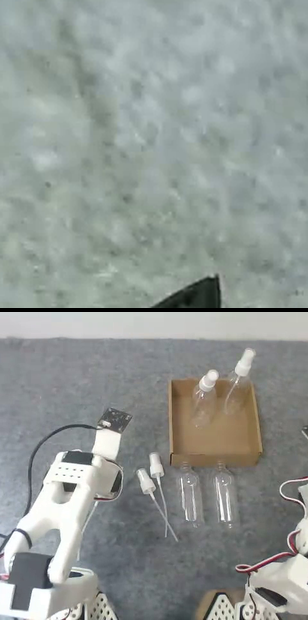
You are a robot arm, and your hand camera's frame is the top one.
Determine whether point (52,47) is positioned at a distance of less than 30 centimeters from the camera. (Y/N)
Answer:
Y.
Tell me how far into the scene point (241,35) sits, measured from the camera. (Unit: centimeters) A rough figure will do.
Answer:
13
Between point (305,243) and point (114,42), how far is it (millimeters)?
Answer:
57
